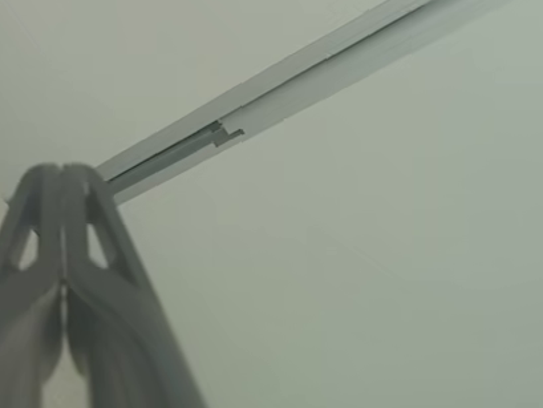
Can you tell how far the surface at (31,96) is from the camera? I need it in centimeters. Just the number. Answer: 67.7
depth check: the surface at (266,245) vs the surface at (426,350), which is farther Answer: surface at (426,350)
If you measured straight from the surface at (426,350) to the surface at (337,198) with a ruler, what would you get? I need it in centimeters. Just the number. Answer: 36.0
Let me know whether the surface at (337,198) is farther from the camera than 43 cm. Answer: yes
